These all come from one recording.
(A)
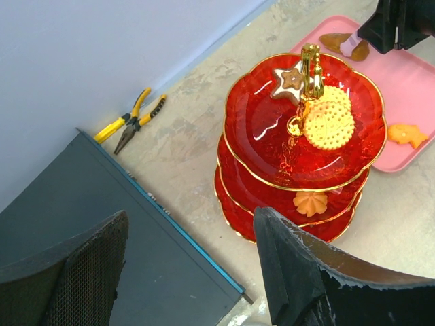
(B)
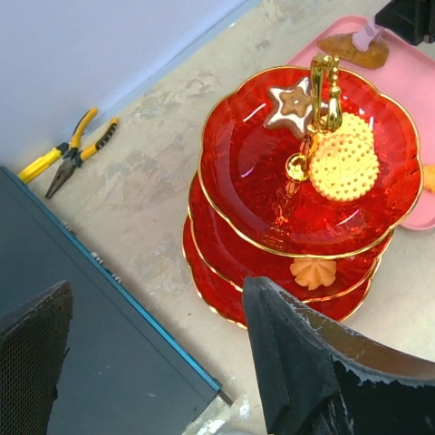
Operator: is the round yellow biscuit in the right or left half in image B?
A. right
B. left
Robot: A
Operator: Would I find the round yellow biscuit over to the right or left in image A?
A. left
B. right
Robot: B
